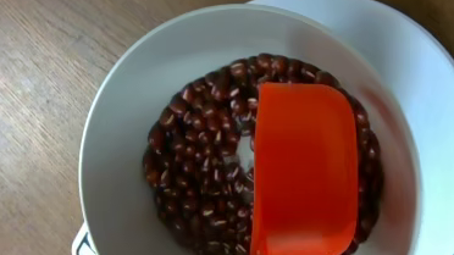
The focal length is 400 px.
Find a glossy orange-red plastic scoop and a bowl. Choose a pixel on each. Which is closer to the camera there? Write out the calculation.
Glossy orange-red plastic scoop: at (305, 199), depth ≈ 10.7 cm
Bowl: at (216, 34), depth ≈ 14.0 cm
Depths: 10.7 < 14.0
Closer: glossy orange-red plastic scoop
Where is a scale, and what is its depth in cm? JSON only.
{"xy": [392, 40], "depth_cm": 15.3}
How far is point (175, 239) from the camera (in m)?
0.17
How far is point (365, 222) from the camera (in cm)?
15.1
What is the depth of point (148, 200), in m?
0.17
